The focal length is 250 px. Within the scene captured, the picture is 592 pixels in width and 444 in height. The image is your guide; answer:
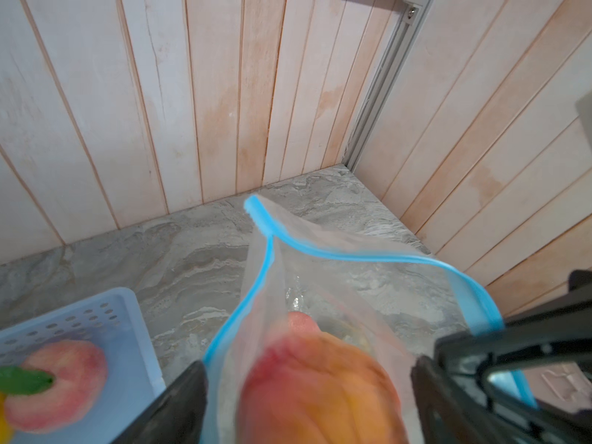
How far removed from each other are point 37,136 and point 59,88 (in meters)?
0.059

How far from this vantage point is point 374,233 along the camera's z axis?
55.4 centimetres

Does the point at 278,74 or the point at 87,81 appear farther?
the point at 278,74

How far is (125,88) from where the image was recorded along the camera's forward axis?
313 mm

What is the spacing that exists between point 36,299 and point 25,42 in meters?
0.276

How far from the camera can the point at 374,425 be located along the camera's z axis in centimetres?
8.5

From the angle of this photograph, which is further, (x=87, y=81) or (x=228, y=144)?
(x=228, y=144)

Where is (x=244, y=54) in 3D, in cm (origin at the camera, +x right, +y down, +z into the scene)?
(-7.2, -22.2, 36.2)

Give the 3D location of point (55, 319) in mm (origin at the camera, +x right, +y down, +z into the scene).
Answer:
(-240, 92, 263)

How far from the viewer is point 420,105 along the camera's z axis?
0.512 metres

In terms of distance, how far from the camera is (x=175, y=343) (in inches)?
13.23

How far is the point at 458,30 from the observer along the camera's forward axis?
0.429m

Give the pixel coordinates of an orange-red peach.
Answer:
(319, 387)

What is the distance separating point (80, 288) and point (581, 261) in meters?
0.783

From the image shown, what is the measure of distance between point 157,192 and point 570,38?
65.9 cm

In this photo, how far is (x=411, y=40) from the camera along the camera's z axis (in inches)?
18.89

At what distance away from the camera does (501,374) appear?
0.084 metres

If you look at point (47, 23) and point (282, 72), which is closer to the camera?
point (47, 23)
